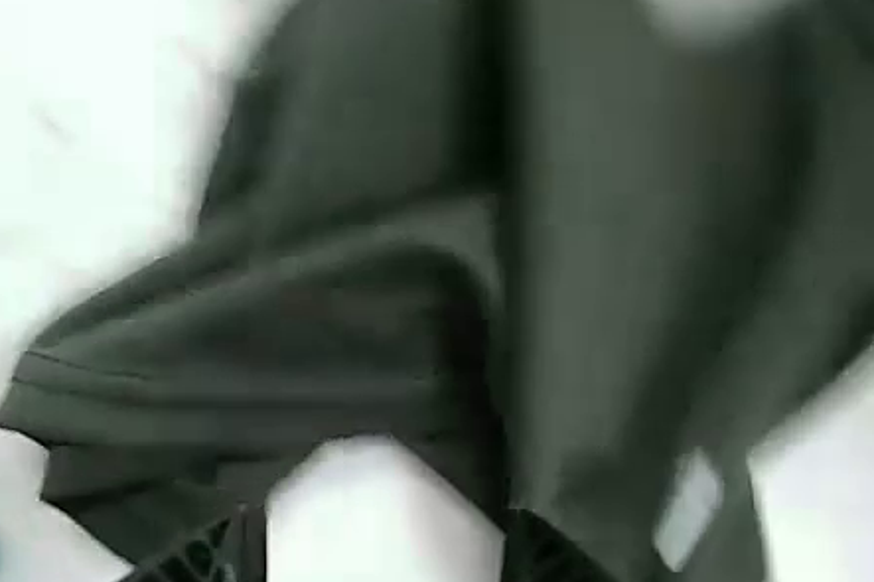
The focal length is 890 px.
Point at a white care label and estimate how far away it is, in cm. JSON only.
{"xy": [695, 502], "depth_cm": 20.8}
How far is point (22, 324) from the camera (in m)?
0.223
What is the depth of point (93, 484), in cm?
23.0
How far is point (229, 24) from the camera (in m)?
0.198
